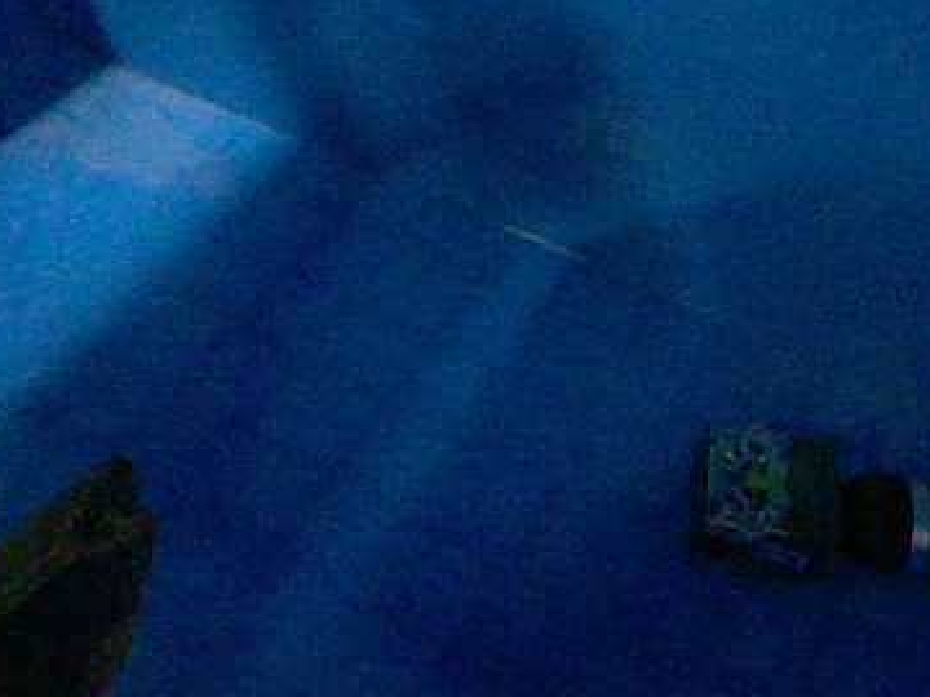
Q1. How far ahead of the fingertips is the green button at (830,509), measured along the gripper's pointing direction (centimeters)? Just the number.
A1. 14

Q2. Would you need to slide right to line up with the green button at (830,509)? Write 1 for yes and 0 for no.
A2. 1

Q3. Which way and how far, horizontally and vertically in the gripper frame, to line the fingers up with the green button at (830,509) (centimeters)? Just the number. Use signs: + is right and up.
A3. 9, -13

